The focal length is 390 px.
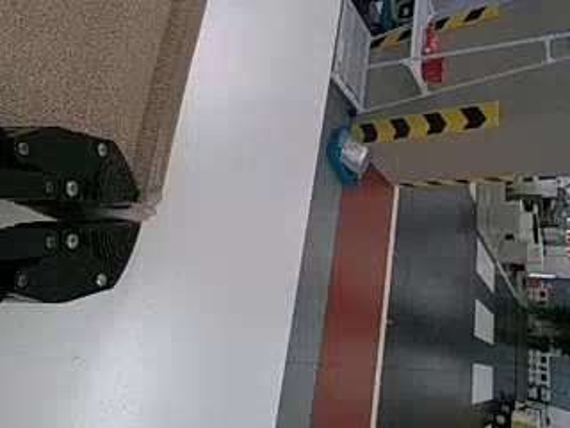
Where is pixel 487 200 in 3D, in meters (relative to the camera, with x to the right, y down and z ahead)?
(3.215, -0.214, 6.269)

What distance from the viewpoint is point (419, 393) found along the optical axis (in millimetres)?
3509

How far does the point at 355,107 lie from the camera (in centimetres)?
239.2

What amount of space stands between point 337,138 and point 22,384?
2061 millimetres

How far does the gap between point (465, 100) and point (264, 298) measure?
205.0cm

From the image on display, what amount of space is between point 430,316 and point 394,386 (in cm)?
110.5

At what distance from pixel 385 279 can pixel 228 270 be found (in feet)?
8.814

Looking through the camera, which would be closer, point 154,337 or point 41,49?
point 41,49

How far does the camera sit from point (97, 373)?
229 millimetres

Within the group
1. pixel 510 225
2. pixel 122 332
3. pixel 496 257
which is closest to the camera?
pixel 122 332

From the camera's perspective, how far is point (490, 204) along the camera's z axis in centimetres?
628.3

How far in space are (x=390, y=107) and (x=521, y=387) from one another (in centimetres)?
1193.5

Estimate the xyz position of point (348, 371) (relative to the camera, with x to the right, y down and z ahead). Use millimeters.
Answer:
(375, 941, 2323)

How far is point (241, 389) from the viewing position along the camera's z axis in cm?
33.5

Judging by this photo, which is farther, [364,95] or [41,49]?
[364,95]

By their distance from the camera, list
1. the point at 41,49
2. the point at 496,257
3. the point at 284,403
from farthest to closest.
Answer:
the point at 496,257
the point at 284,403
the point at 41,49

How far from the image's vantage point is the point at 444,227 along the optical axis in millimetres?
4415

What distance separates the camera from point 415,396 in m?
3.440

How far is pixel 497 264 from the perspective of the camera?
27.100ft

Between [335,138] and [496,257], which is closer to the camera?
[335,138]

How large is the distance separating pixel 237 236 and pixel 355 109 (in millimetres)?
2213

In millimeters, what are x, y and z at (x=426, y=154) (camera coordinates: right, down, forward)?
(872, -369, 2420)

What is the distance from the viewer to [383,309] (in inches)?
111.25
